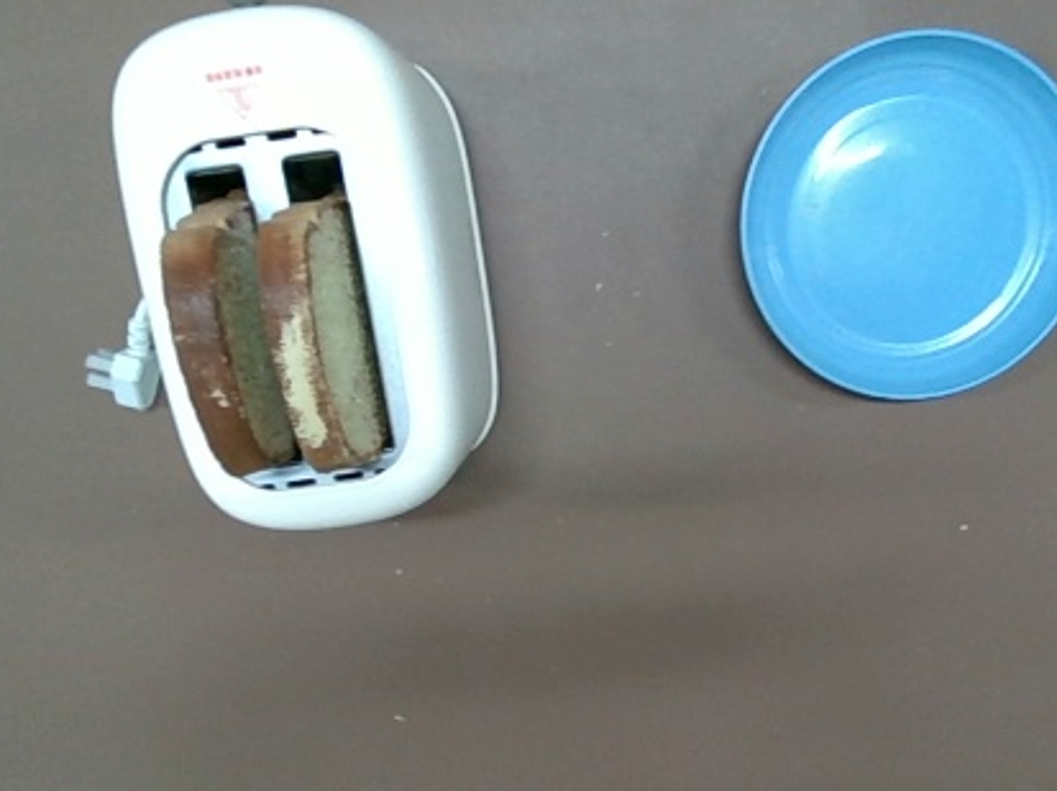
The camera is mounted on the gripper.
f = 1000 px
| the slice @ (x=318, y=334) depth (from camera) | 0.365 m |
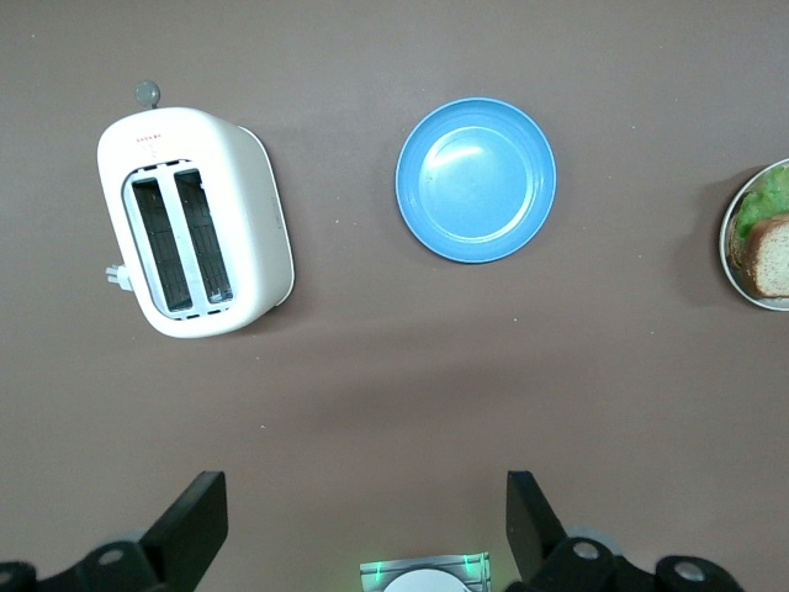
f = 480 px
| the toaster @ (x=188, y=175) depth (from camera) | 0.466 m |
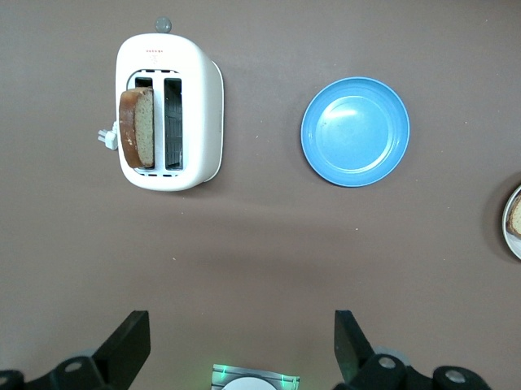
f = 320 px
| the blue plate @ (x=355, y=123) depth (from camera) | 0.587 m |
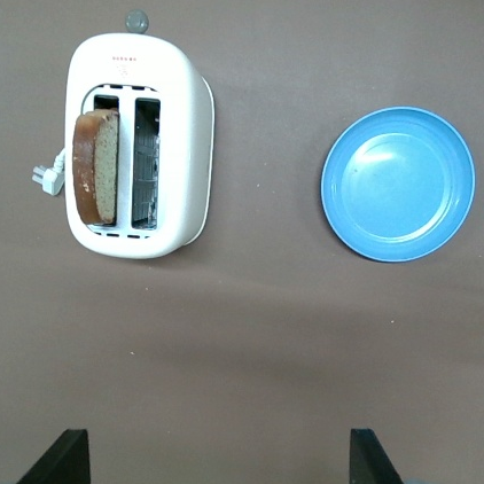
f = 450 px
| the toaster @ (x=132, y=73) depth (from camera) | 0.428 m |
